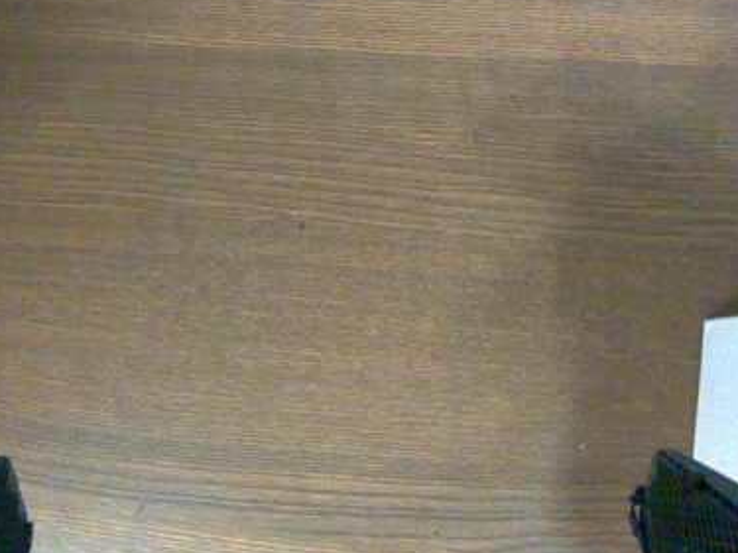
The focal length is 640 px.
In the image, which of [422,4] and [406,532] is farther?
[422,4]

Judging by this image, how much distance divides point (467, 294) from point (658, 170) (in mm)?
127

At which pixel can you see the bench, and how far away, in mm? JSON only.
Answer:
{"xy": [300, 203], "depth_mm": 370}

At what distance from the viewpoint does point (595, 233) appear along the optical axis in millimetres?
358

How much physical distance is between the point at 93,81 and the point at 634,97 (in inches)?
12.75

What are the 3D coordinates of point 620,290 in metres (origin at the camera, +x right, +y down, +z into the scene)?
(0.136, 0.007, 0.353)

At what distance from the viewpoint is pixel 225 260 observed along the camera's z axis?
36.8 cm

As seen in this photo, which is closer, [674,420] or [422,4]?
[674,420]

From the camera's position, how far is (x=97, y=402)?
0.360 m

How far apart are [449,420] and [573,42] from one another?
22.8 cm

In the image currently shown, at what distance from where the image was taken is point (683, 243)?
35.5cm

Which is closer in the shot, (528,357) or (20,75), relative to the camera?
(528,357)

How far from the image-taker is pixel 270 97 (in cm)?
37.9

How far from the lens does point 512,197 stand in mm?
363

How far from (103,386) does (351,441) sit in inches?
5.74

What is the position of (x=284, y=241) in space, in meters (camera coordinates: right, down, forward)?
(-0.049, -0.021, 0.367)

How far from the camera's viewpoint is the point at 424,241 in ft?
1.190

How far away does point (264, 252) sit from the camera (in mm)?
367
